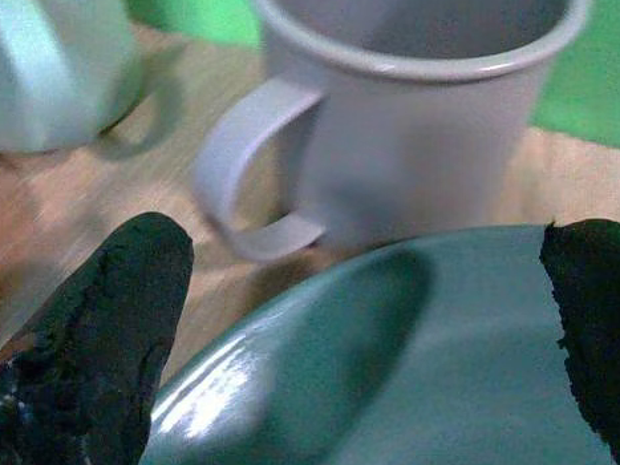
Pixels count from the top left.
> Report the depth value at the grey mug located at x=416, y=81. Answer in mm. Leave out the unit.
108
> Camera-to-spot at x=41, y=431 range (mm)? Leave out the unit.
60
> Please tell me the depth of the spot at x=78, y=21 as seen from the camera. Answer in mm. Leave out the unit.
166
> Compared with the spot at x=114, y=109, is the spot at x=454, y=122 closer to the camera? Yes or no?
yes
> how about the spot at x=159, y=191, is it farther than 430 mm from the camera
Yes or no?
no
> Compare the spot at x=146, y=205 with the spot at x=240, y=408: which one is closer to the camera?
spot at x=240, y=408
